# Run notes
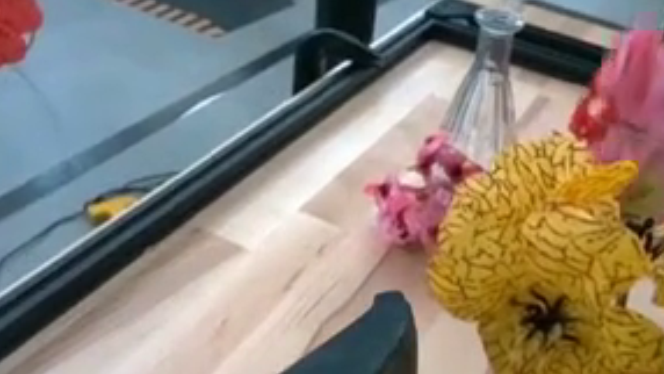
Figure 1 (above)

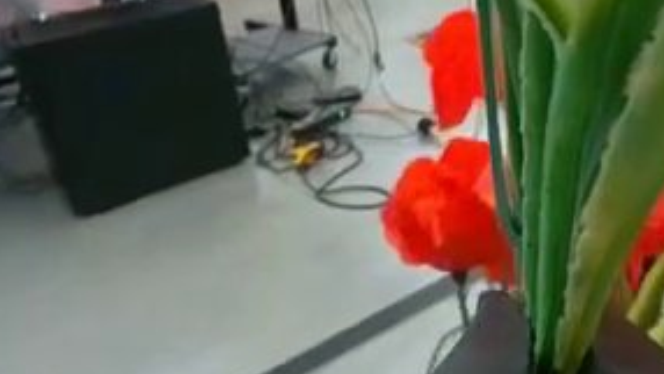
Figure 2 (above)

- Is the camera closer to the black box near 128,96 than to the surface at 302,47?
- Yes.
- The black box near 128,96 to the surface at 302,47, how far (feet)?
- About 3.8 feet apart.
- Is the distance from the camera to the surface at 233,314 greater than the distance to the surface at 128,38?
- No.
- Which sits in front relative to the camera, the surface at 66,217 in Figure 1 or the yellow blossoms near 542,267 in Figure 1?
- That's the yellow blossoms near 542,267 in Figure 1.
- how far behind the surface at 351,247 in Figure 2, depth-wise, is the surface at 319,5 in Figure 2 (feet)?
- The gap is 6.6 feet.
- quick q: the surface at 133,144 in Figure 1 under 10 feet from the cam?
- Yes.
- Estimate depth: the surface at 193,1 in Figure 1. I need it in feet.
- I'd estimate 10.1 feet.
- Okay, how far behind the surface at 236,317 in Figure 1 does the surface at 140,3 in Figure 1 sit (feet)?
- Close to 8.4 feet.
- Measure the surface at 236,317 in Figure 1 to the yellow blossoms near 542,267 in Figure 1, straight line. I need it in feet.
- I'd say 1.2 feet.
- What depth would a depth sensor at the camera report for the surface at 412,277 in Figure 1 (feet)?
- I'd say 1.6 feet.
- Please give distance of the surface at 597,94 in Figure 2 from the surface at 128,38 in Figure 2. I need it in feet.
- Looks like 8.0 feet.
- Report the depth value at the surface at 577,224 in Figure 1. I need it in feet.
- 0.4 feet or so.
